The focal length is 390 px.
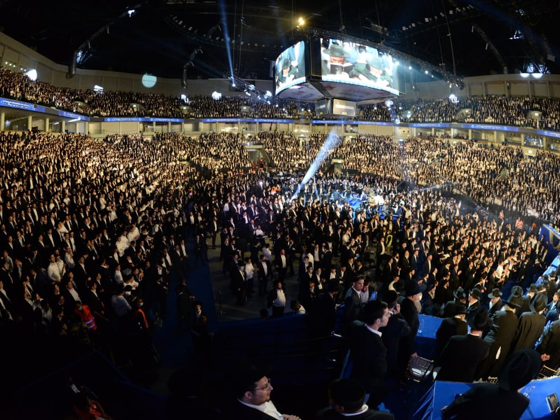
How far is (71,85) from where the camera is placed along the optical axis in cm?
3802

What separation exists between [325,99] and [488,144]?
20154 millimetres

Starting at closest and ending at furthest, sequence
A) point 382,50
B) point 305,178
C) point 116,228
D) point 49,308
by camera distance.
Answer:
point 49,308 → point 116,228 → point 382,50 → point 305,178

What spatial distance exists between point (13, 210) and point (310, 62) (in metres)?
13.3

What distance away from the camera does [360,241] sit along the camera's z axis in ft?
41.5

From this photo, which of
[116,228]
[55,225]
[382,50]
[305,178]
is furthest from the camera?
[305,178]

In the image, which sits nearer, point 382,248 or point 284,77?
point 382,248

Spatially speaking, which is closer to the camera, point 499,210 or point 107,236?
point 107,236

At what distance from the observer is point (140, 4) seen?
25495 mm

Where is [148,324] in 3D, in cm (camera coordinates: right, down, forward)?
(-238, 207, 692)

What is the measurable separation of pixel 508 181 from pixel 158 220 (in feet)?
73.5

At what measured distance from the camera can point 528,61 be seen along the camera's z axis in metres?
35.3

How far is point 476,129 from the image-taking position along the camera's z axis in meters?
36.4

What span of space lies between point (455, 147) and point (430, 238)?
26135mm

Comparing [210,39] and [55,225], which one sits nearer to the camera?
[55,225]

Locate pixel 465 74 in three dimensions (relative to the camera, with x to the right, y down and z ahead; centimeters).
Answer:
(1916, -1405, 4065)

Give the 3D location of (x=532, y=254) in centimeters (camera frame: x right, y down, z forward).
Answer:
(777, 137, 1215)

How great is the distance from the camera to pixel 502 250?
11904 mm

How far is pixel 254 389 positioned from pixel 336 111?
21.0 m

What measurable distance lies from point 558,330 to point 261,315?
16.7ft

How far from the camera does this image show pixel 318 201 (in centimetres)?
1812

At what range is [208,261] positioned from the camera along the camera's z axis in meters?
12.5

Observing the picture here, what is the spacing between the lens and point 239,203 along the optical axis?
658 inches
